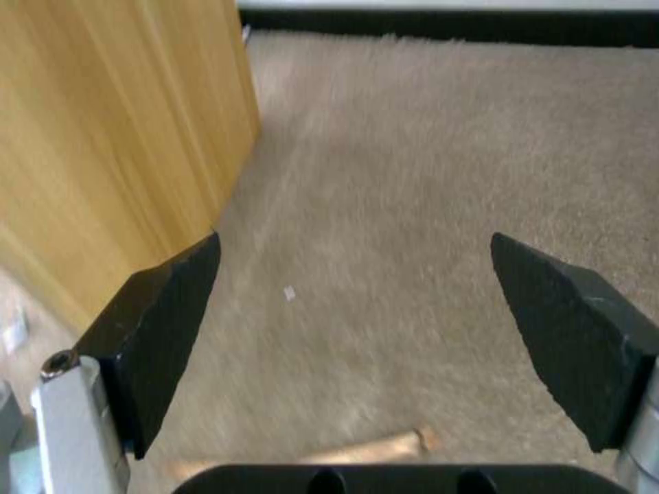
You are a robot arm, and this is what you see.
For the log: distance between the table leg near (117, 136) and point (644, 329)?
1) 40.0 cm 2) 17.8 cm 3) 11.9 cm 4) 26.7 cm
1
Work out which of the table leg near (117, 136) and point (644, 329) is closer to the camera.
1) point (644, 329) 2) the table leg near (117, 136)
1
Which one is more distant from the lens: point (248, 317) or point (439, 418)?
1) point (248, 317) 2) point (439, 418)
1
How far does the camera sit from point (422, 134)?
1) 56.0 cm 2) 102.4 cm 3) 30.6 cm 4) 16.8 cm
1
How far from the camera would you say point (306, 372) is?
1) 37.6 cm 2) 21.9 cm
1
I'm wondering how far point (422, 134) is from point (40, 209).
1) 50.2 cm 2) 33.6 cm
1
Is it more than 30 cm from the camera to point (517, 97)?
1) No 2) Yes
2
